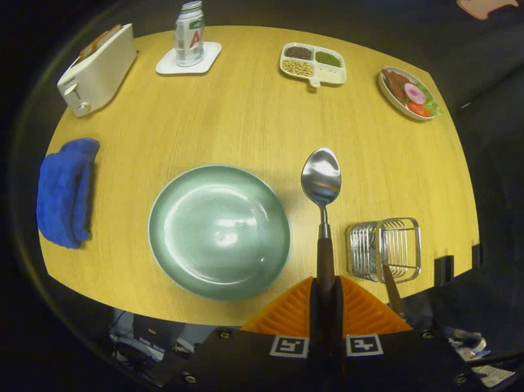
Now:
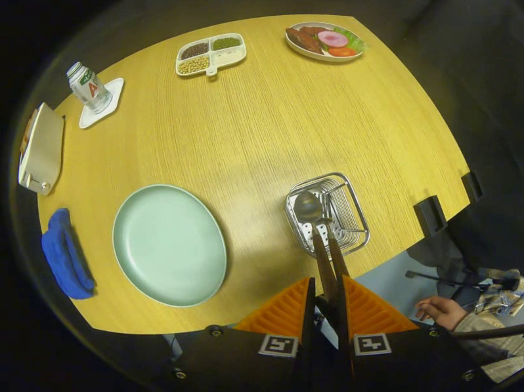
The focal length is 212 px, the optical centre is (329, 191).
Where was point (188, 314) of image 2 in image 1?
[202, 307]
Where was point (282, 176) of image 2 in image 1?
[350, 205]
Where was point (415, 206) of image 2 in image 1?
[436, 260]
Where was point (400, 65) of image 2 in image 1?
[455, 135]
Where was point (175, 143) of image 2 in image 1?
[261, 137]
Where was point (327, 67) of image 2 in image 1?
[404, 120]
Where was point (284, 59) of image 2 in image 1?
[373, 98]
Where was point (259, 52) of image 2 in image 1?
[354, 81]
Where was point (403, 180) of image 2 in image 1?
[433, 237]
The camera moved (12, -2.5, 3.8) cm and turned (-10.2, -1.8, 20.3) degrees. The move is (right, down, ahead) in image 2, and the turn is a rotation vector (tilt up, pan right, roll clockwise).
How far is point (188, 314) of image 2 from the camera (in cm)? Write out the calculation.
In image 1: (202, 307)
Lens distortion: too large to triangulate
Depth by eye ≈ 22.1 cm
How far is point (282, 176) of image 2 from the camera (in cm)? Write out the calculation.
In image 1: (350, 205)
Lens distortion: small
Corrected for the turn = (350, 205) rotated by (10.2, 1.8, -20.3) degrees = (354, 158)
Disparity in x = 354 - 282 = 72 px
Pixels from centre = 354 - 329 = 25 px
Depth = (focal length × move right - pixels from centre × move ahead) / disparity = (212 × 12 - 25 × 3.8) / 72 = (2544 - 95) / 72 = 2449 / 72 = 34.0 cm
